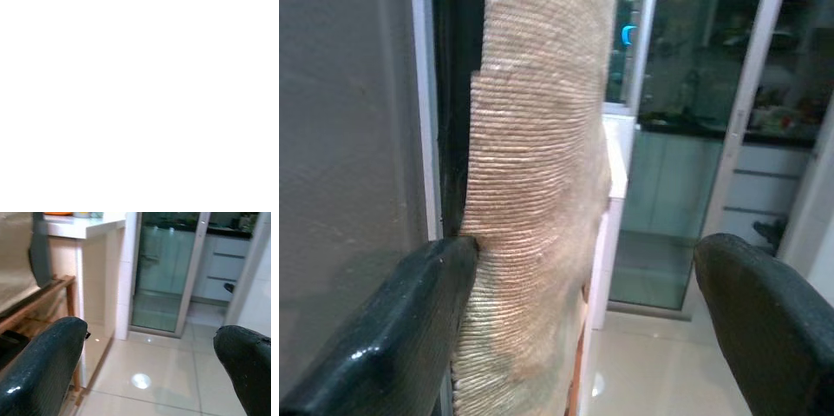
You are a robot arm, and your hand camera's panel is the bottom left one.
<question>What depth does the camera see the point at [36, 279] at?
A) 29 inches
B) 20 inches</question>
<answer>B</answer>
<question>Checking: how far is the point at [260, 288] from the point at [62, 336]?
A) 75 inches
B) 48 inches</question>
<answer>B</answer>
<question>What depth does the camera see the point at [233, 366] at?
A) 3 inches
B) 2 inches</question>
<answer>A</answer>
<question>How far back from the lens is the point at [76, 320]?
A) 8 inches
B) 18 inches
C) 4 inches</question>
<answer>C</answer>
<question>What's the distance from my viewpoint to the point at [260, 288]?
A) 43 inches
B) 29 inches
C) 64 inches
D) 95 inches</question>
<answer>A</answer>
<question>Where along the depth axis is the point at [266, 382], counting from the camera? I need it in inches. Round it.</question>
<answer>3 inches</answer>
